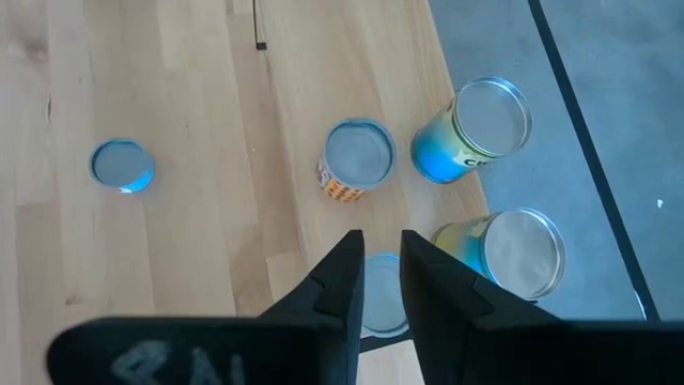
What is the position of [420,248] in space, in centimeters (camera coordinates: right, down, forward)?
(2.1, 1.5, 9.0)

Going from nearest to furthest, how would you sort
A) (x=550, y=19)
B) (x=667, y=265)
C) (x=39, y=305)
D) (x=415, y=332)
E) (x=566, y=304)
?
(x=415, y=332), (x=39, y=305), (x=566, y=304), (x=667, y=265), (x=550, y=19)

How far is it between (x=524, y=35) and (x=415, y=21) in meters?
1.681

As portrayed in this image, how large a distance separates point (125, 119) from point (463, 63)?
60.39 inches

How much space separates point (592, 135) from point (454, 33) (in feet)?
2.746

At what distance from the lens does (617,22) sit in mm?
1849

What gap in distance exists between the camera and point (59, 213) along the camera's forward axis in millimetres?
425

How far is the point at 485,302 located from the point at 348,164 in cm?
23.4

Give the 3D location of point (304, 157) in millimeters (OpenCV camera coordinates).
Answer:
(-36, -33, 342)

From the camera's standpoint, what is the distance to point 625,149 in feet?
5.515

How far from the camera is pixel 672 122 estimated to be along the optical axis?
176.1cm

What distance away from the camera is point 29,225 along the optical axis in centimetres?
41.6

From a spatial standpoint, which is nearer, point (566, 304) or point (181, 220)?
point (181, 220)

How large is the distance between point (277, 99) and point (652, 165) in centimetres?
209.0

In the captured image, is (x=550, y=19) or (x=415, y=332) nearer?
(x=415, y=332)

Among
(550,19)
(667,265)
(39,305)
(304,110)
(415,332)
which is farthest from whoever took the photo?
(550,19)

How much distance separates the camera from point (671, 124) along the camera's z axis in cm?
175.7

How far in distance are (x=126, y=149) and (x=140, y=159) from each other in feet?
0.073

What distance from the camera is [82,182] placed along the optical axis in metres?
0.437

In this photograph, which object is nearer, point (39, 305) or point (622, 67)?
point (39, 305)

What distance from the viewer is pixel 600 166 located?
64.37 inches

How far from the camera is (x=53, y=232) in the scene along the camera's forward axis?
419mm

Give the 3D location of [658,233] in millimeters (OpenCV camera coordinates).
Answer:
(1505, 203, 1609)
